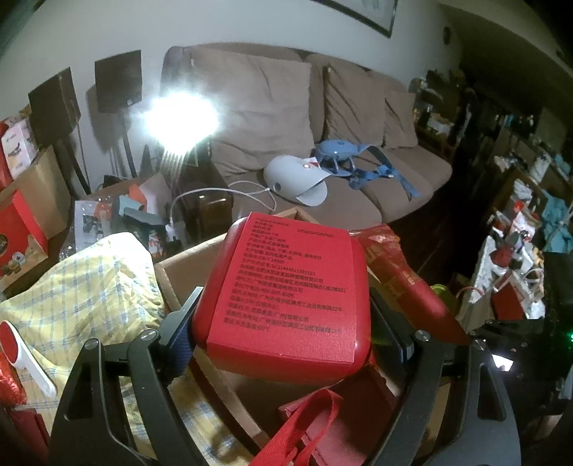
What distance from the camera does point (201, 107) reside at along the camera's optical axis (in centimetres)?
65.5

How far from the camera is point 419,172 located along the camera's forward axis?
120.2 cm

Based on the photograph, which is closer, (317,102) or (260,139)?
(260,139)

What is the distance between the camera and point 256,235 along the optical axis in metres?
0.11

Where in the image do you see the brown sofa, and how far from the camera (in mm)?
[376,201], 855 mm

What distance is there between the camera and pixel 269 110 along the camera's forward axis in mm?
792

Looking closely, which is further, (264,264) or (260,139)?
(260,139)

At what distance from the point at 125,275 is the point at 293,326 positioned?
296 mm

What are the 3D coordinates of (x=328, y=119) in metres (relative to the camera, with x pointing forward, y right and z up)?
(1.065, 0.233, 0.599)

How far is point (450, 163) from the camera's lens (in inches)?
58.71

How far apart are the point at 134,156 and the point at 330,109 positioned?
41.15 inches

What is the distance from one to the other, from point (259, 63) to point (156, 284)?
893 mm

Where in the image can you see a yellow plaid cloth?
(90, 287)

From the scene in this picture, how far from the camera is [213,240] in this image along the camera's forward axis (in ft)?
0.97

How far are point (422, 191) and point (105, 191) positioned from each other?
1434mm

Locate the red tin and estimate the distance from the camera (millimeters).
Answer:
(290,287), 88 millimeters

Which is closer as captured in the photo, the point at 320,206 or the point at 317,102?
the point at 320,206

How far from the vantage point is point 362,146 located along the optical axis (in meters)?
0.94

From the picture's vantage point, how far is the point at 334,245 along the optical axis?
10.7cm

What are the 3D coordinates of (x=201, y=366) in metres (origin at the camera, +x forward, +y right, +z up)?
(0.173, -0.080, -0.130)
